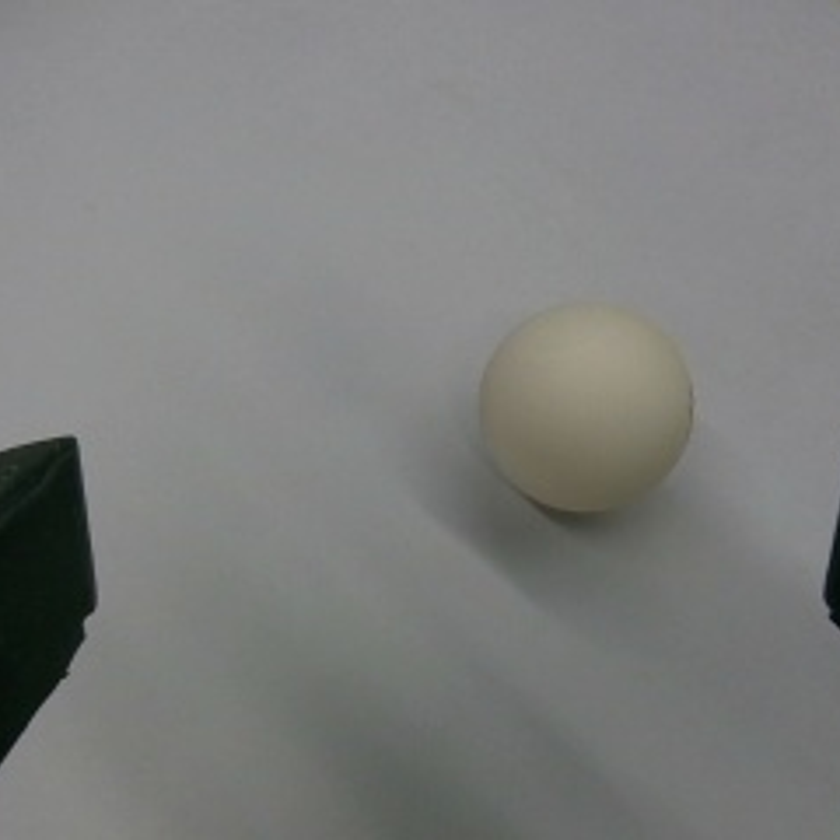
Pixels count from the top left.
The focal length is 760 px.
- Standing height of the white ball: 1.4 inches.
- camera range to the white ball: 5.1 inches.
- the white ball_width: 1.5 inches.
